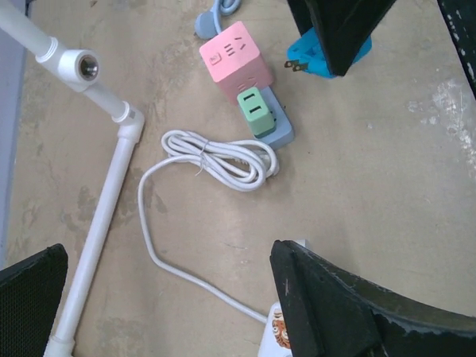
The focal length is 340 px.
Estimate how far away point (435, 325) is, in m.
0.062
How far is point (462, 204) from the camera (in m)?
0.320
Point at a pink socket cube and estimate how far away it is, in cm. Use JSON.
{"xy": [238, 67], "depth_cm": 37.3}
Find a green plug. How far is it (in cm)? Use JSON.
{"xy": [253, 107], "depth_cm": 36.5}
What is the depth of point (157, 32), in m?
0.571
